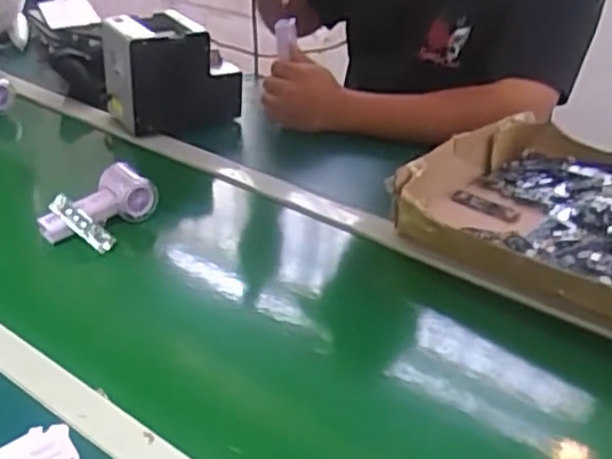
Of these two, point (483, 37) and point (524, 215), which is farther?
point (483, 37)

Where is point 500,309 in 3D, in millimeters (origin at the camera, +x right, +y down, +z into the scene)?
(219, 94, 854)

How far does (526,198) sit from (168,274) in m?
1.621

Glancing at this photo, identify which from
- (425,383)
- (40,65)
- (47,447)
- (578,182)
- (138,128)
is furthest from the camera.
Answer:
(425,383)

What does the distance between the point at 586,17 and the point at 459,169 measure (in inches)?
13.07

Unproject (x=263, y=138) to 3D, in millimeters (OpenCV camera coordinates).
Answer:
(-70, -140, 1188)

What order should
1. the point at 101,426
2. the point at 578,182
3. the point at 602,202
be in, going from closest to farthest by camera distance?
1. the point at 101,426
2. the point at 602,202
3. the point at 578,182

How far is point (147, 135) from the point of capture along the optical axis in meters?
1.125

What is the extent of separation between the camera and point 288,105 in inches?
45.38

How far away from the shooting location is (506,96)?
1.116 metres

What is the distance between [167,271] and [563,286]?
1.812 m

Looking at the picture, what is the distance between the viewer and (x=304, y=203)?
1008 mm

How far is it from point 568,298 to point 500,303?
8.7 cm

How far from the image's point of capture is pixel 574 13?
45.24 inches

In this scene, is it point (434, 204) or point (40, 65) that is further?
point (40, 65)

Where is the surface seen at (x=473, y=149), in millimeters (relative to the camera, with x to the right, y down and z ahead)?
(218, -102, 1023)

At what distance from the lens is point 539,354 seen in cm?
85.1

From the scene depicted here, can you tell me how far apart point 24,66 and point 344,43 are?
61.2cm

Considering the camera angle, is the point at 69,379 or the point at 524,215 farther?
the point at 524,215

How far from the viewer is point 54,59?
130.9 cm

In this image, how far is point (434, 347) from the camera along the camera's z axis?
2.283 metres

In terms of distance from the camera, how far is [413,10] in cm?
139.0

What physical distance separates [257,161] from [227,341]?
1404mm
